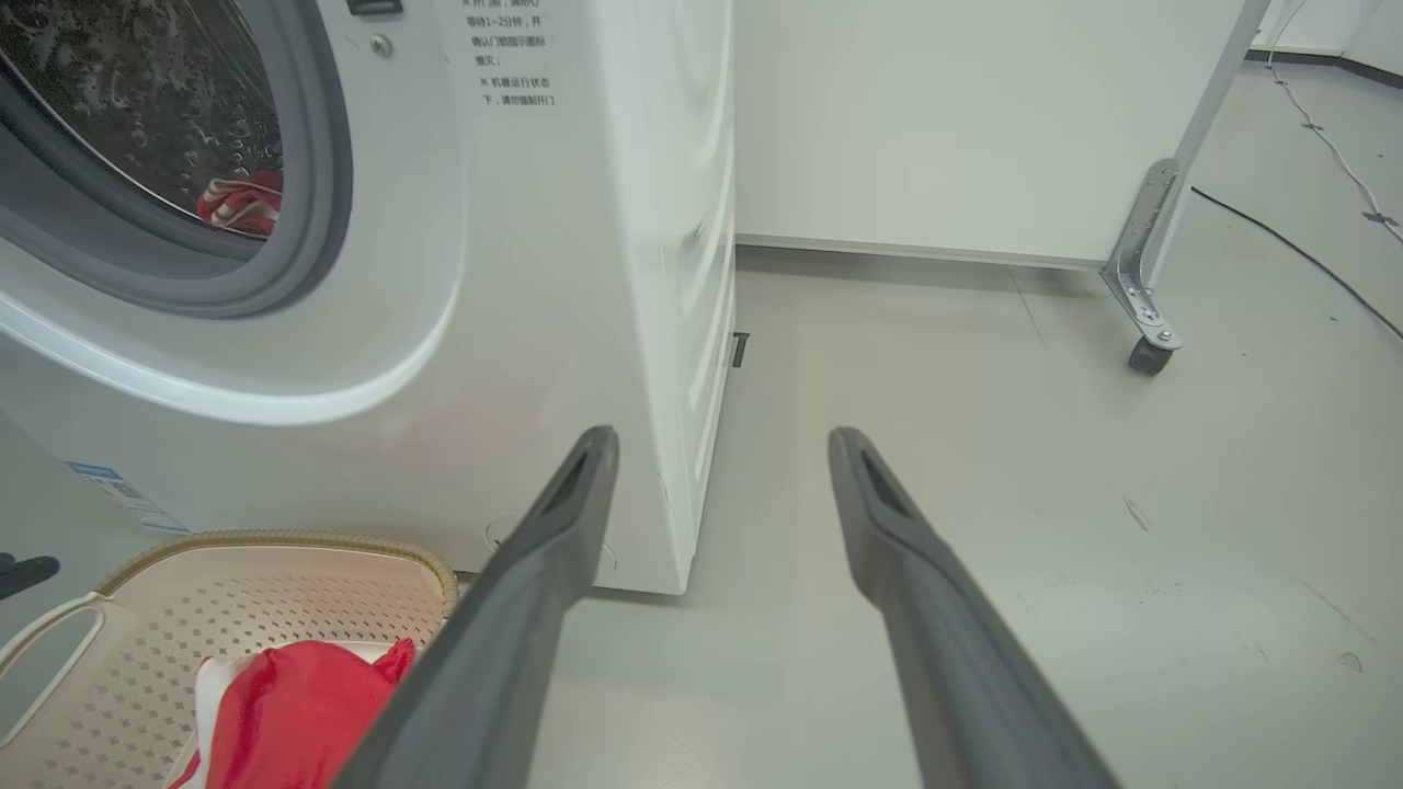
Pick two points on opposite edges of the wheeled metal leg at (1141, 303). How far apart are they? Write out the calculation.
True span ≈ 24.0 cm
Endpoints: (1140, 190), (1142, 372)
Apparent span = √((1142 - 1140)² + (372 - 190)²) = 182 px
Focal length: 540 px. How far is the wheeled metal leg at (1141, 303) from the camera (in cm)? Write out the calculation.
Depth = focal length × true span / apparent span = 540 × 24.0 / 182 = 71.2 cm
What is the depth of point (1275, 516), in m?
0.520
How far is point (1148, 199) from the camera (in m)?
0.685
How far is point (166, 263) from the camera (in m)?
0.324
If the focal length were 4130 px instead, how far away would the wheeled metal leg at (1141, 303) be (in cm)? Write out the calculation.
Depth = focal length × true span / apparent span = 4130 × 24.0 / 182 = 544.6 cm
